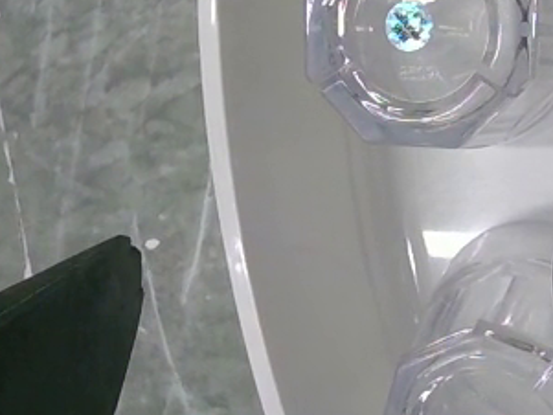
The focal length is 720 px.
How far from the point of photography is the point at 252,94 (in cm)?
23.8

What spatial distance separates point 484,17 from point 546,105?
0.046m

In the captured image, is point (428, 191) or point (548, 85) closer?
point (548, 85)

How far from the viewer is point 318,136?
0.877ft

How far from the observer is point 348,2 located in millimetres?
191

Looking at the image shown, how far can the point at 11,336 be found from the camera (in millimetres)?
103

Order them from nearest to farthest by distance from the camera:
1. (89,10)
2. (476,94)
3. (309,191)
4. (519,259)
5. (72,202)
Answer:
(476,94) → (519,259) → (309,191) → (89,10) → (72,202)

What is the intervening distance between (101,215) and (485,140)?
22.0cm

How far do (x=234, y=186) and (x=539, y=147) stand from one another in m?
0.113

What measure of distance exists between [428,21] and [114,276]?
0.332ft

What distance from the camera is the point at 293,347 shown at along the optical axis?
24.9 centimetres

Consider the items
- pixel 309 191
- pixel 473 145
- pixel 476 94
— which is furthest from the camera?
pixel 309 191

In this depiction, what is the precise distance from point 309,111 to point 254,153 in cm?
3.4

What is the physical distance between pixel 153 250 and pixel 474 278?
0.592 feet

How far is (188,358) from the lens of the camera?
0.365 metres

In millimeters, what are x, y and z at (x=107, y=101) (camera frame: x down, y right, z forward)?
(-51, -80, 355)

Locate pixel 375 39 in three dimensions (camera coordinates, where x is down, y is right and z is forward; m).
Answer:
(-0.045, 0.027, 0.190)

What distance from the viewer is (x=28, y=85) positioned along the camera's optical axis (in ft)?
1.237

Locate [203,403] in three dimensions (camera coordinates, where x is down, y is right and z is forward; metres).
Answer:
(0.095, -0.035, 0.367)

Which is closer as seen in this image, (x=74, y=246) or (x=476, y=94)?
(x=476, y=94)

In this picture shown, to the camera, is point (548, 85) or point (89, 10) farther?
point (89, 10)

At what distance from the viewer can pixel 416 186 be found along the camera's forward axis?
283mm

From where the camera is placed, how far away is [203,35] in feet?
0.744
